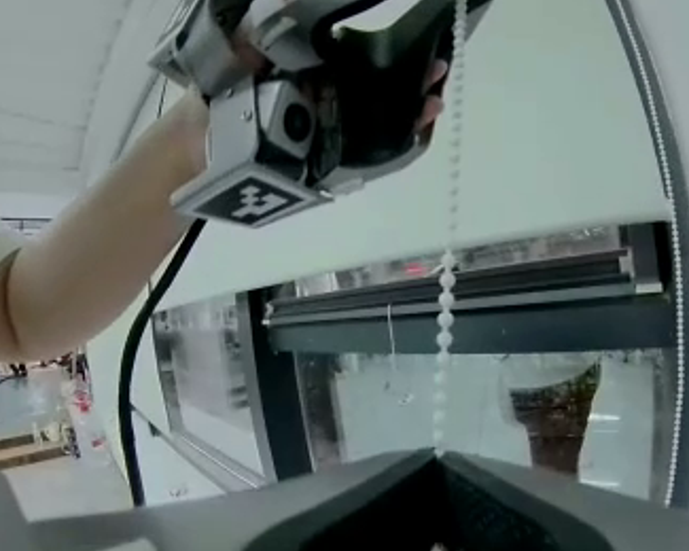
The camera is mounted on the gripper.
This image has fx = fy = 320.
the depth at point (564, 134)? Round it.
The range from the camera to point (564, 134) is 11 in.
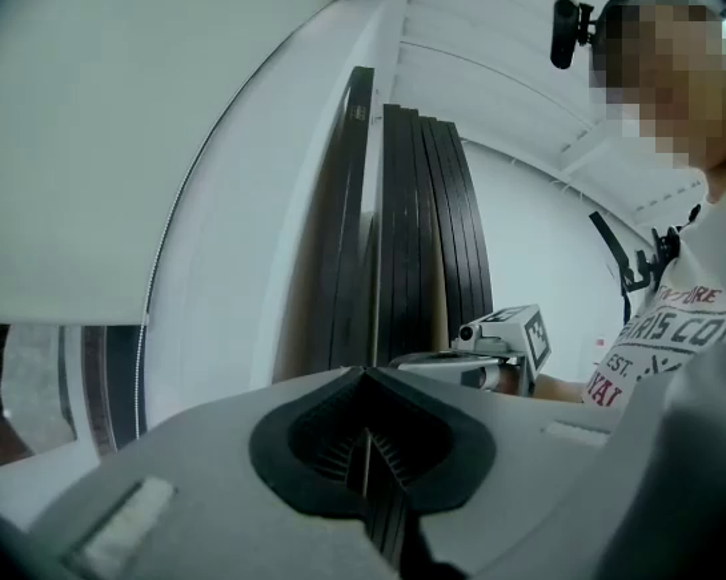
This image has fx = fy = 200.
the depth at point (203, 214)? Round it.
The range from the camera to point (203, 214) is 12 in.
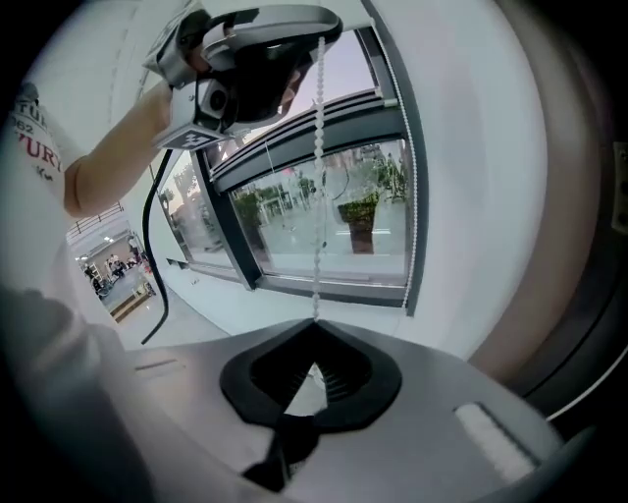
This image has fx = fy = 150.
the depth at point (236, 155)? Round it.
The range from the camera to point (236, 155) is 19 in.
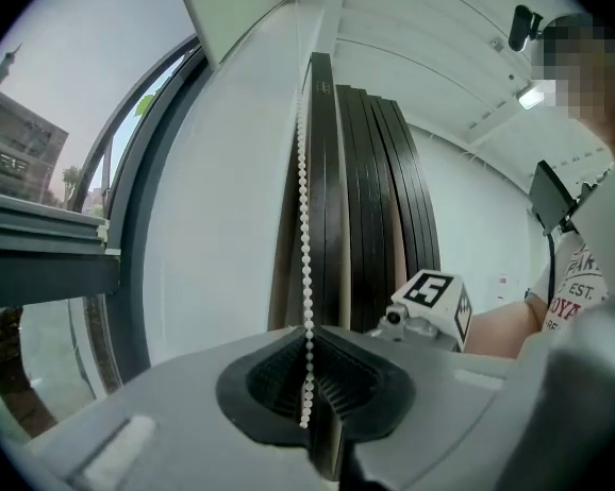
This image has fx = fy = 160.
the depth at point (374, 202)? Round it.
The range from the camera to point (374, 202) is 16 in.
